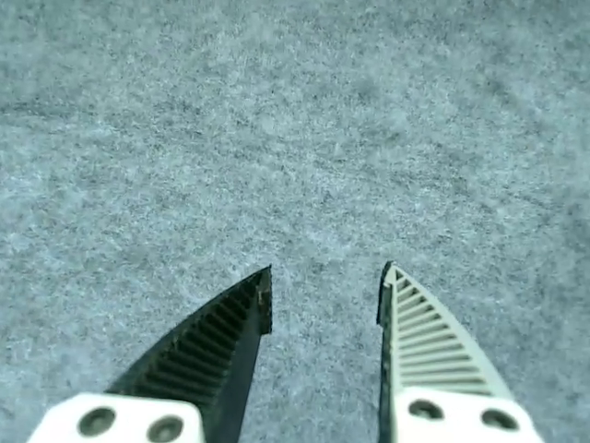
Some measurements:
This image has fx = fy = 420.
Prompt: What's the depth to the spot at pixel column 232, row 141?
Response: 0.175 metres.

Prompt: The spot at pixel column 542, row 236 — depth?
Response: 0.174 metres.

Prompt: How far from the camera would you say the spot at pixel column 76, row 64 is?
Response: 0.177 metres.

Prompt: Who's farther from the camera here, the spot at pixel column 202, row 218 or the spot at pixel column 416, row 293?
Response: The spot at pixel column 202, row 218.

Prompt: How far is the spot at pixel column 548, row 29 from where the picture was taken?
Response: 0.186 metres.

Prompt: distance the spot at pixel column 76, row 64 and the spot at pixel column 416, row 293
Response: 0.165 metres.

